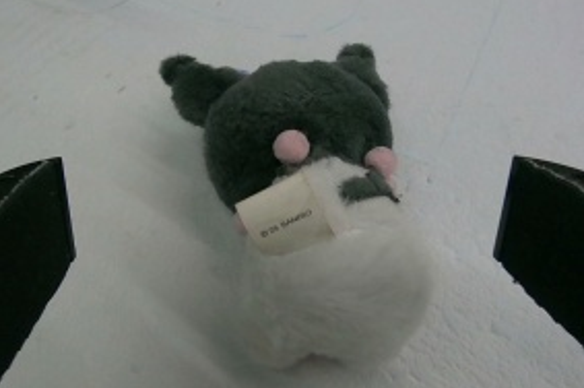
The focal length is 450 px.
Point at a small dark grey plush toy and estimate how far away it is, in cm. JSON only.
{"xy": [292, 114], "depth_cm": 13.2}
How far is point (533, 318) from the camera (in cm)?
14.1
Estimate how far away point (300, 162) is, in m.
0.124
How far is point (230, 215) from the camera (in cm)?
17.4
